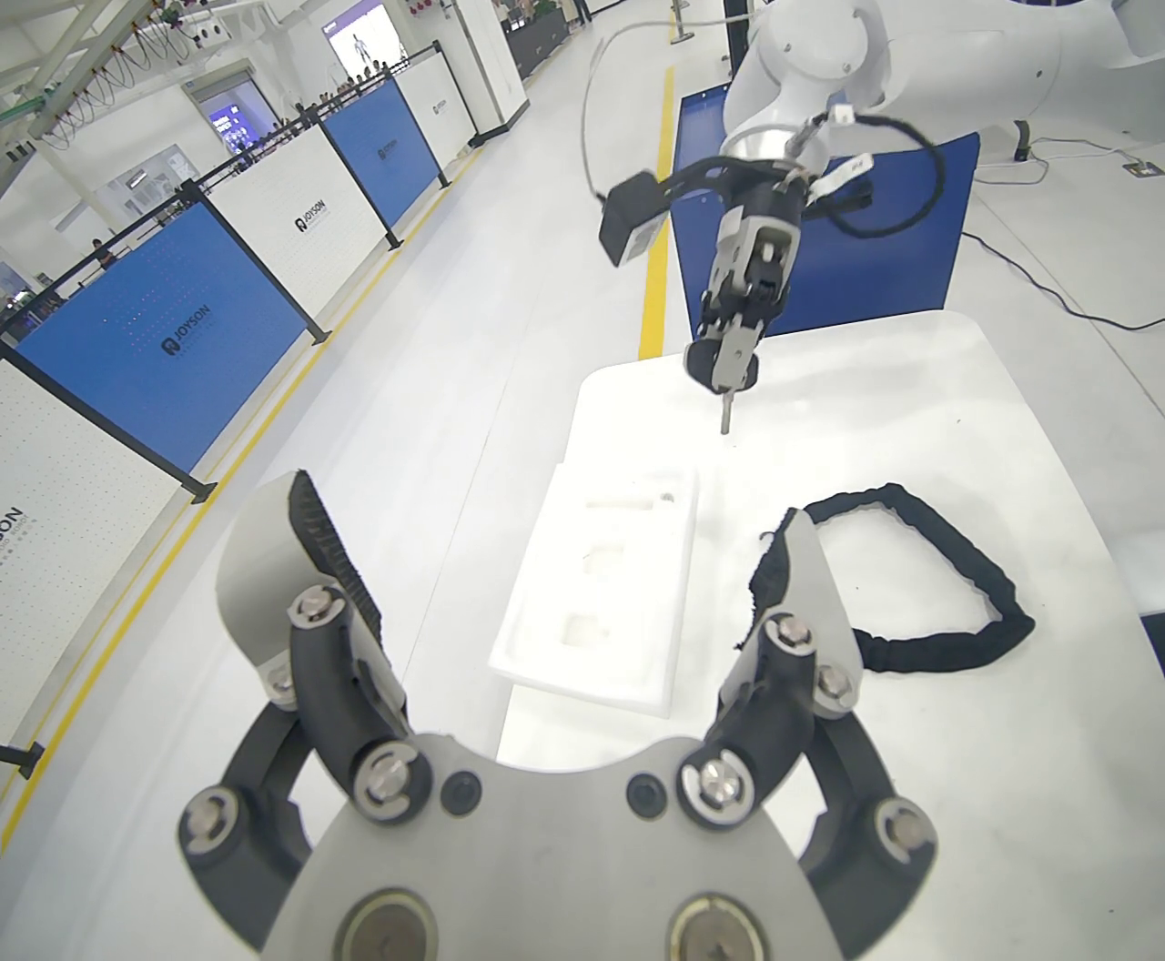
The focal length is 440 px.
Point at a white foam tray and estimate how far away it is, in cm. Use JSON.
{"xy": [592, 622], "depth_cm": 48.8}
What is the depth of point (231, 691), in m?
1.501
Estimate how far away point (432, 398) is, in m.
2.187
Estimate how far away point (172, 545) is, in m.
2.280
